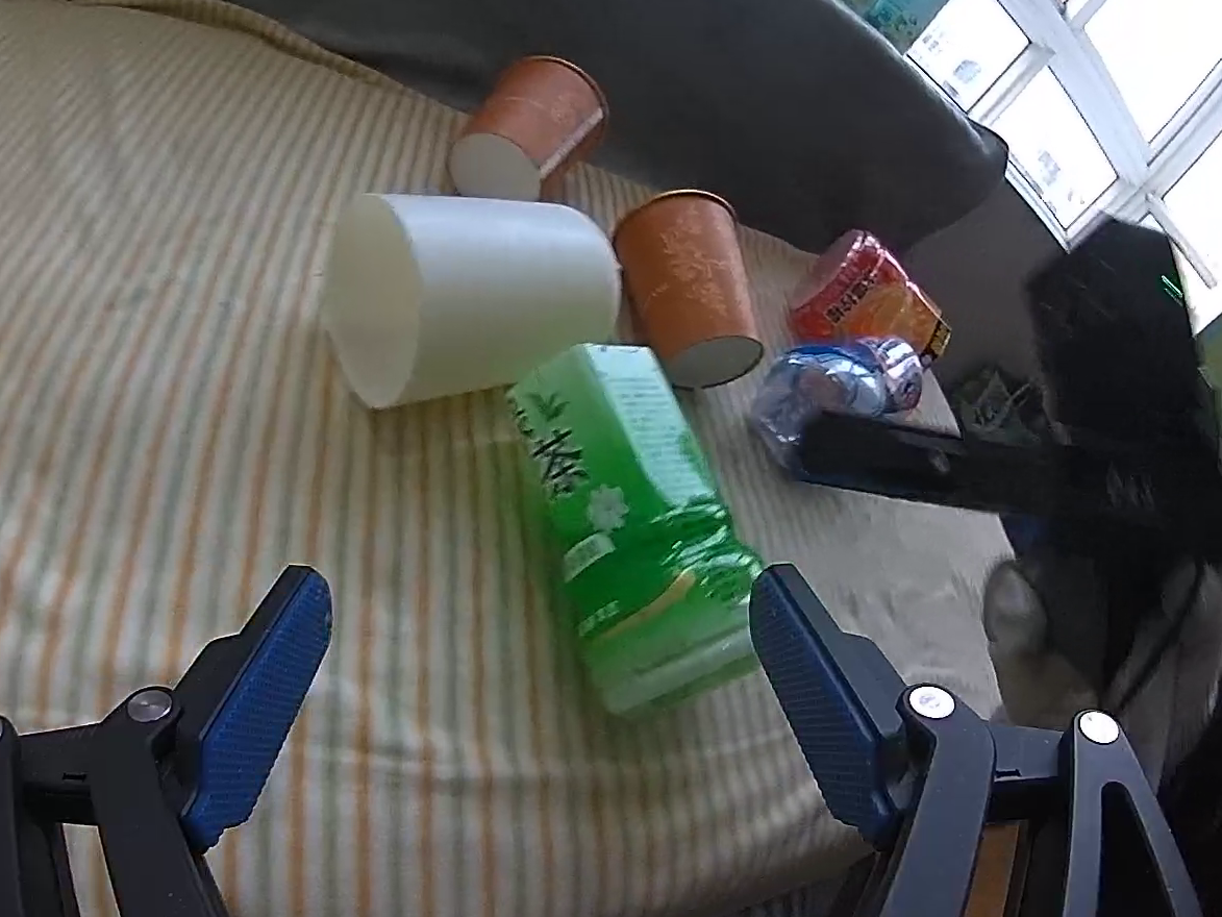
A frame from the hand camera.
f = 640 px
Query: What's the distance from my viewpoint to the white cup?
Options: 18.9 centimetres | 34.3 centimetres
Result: 18.9 centimetres
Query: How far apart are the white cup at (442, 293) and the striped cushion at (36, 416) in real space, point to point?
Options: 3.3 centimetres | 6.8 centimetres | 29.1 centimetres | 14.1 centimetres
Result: 14.1 centimetres
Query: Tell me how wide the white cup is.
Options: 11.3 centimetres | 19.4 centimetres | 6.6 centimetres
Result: 6.6 centimetres
